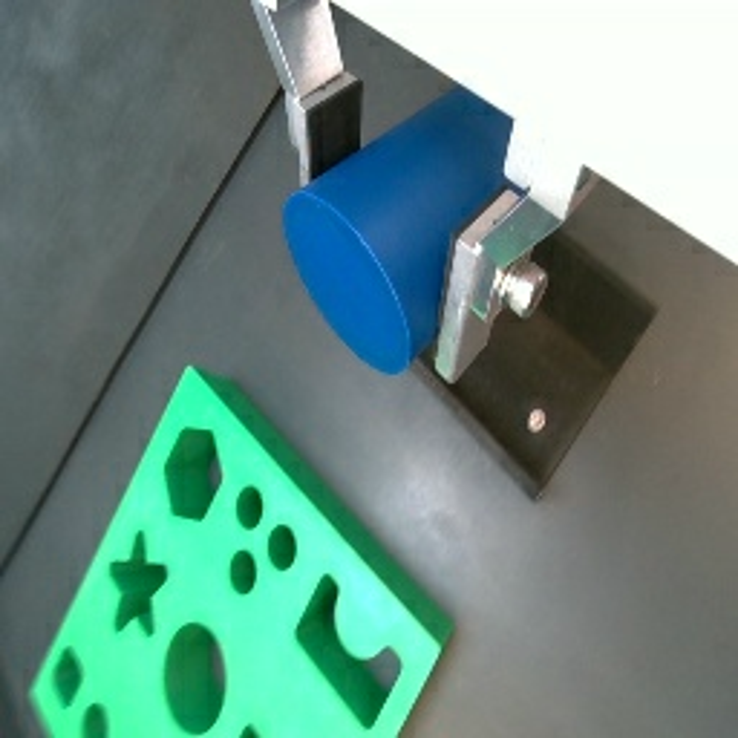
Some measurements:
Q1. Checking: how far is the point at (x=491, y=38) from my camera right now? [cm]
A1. The depth is 7.6cm.

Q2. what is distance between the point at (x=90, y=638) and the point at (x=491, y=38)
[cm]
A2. I get 39.0cm.

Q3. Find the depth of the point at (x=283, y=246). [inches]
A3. I'd say 15.1in.

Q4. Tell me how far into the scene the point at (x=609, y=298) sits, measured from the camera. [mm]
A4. I'd estimate 260mm.

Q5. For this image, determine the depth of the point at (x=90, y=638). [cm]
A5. Looks like 33.3cm.

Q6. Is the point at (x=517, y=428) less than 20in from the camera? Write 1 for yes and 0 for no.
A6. 1

